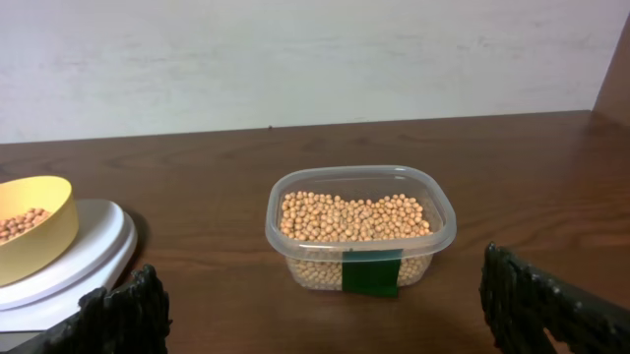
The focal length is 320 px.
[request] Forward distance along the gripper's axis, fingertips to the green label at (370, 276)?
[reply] 13.5 cm
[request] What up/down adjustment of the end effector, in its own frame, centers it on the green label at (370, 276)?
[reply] down: 11.6 cm
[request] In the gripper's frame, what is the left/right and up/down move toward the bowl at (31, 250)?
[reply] left: 23.1 cm, down: 9.2 cm
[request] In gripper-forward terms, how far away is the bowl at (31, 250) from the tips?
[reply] 13.7 cm
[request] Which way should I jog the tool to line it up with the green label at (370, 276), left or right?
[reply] right
